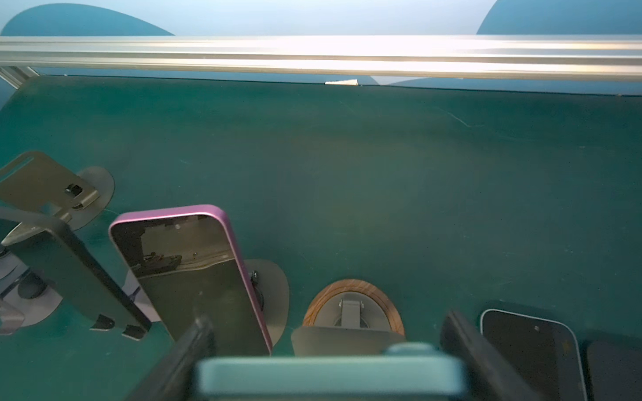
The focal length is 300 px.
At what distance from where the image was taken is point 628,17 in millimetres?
277

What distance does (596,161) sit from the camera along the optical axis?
31.6cm

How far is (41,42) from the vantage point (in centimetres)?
41.1

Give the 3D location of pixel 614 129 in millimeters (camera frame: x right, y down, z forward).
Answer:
(331, -75, 326)

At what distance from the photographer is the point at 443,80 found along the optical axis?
0.379 meters

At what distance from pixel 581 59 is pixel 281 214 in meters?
0.339

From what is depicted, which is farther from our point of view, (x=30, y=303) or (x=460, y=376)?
(x=30, y=303)

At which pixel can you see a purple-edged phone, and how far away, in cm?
[194, 278], 20.1 cm

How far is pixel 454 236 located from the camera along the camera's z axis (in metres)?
0.309

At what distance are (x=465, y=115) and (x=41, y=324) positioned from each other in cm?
53.3

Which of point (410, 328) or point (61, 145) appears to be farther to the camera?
point (61, 145)

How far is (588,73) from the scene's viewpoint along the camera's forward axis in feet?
0.915

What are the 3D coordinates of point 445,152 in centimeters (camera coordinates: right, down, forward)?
(14.7, -5.5, 34.7)

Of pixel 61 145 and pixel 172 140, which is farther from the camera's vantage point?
pixel 61 145

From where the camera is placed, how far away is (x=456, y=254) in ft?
0.991

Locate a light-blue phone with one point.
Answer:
[331, 376]

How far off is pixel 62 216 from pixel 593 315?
0.549 m

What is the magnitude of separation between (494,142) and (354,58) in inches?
7.43

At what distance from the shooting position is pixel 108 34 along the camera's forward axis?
421mm
